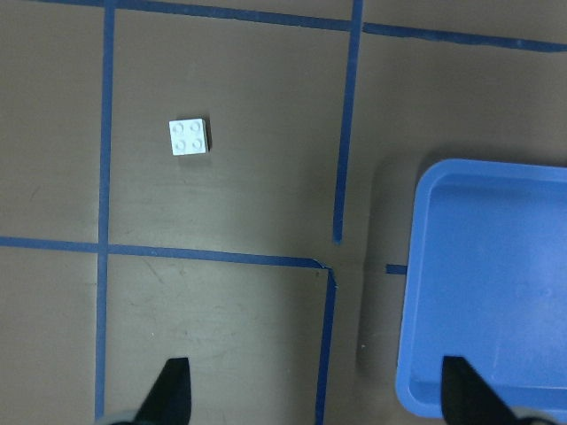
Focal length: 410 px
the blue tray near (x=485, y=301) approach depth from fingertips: 0.279 metres
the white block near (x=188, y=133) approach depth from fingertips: 0.256 metres
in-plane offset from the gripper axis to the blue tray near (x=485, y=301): 0.201 metres right, 0.069 metres down
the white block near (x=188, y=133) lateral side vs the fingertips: left
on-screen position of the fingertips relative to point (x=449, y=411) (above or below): above
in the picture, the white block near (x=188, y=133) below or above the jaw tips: above
